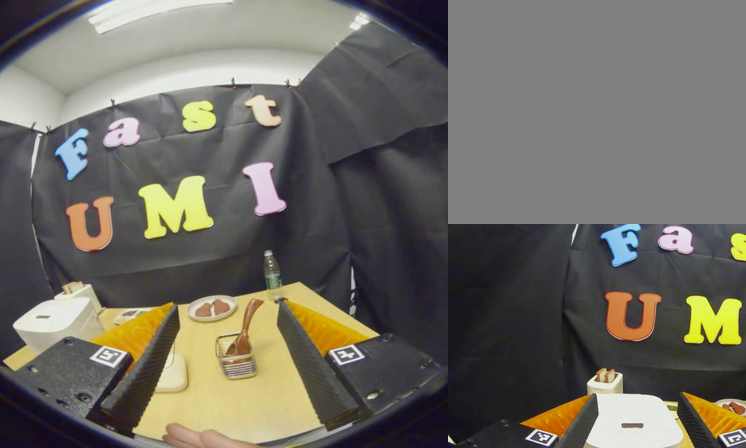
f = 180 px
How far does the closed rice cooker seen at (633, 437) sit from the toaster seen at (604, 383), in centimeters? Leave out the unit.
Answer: 39.9
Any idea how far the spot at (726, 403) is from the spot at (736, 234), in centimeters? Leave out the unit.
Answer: 118.2
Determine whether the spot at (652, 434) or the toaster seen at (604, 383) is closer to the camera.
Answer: spot at (652, 434)
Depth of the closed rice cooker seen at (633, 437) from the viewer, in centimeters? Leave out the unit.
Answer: 29.2
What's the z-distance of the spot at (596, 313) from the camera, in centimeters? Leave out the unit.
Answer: 97.9
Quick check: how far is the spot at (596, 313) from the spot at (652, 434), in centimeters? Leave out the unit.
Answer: 79.6
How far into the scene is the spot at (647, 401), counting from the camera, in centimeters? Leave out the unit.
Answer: 45.6
